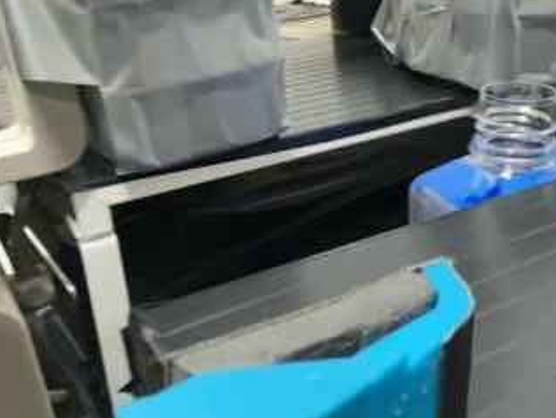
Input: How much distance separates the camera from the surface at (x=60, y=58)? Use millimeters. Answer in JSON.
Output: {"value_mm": 313}
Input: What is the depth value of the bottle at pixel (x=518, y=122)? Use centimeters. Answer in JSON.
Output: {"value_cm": 32}
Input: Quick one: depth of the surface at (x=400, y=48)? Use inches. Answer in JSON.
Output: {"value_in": 19}
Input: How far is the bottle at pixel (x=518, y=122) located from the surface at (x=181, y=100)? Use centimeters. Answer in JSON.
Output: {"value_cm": 15}
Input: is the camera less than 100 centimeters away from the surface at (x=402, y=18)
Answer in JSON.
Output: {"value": true}
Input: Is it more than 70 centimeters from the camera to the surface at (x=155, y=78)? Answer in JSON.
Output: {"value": false}
